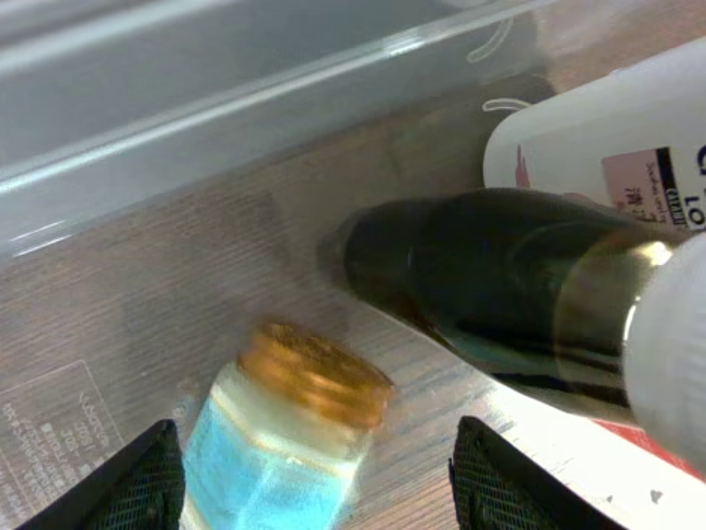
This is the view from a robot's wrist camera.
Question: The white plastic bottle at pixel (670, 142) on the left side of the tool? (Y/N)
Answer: N

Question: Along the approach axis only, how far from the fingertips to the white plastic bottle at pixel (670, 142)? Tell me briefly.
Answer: 19 millimetres more.

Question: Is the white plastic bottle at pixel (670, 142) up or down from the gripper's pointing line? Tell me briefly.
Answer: Shift up.

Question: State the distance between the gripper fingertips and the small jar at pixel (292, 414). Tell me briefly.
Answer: 29 millimetres in a straight line.

